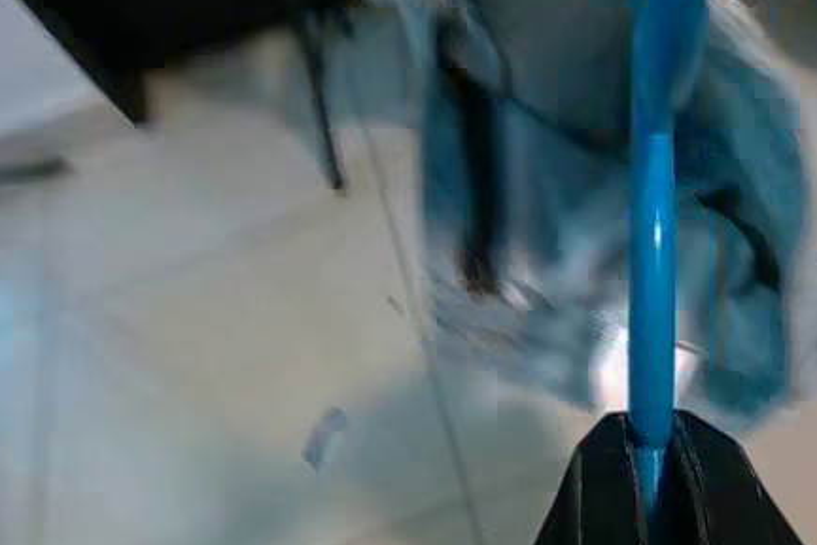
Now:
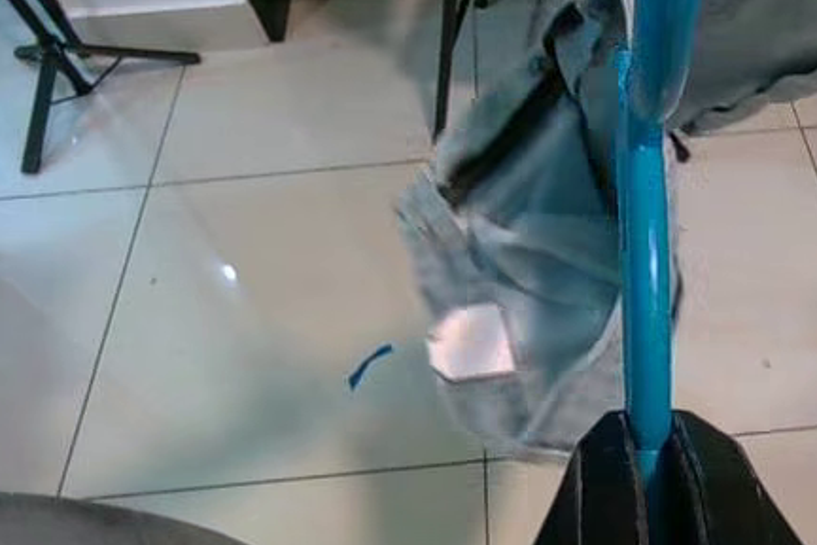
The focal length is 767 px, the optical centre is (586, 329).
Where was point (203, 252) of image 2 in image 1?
[126, 365]
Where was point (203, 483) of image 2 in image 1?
out of view
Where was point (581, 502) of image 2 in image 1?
on the gripper
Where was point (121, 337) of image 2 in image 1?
[61, 477]
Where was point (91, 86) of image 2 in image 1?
out of view
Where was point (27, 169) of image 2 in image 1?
out of view
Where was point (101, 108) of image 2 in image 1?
out of view
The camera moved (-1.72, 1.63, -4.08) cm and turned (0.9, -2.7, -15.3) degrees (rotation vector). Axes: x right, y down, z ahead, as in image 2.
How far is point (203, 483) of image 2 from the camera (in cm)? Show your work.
In image 1: out of view, so can't triangulate
Depth ≈ 94.6 cm
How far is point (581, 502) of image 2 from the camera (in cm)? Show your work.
In image 1: it moves with the camera, so can't triangulate
Depth ≈ 8.2 cm
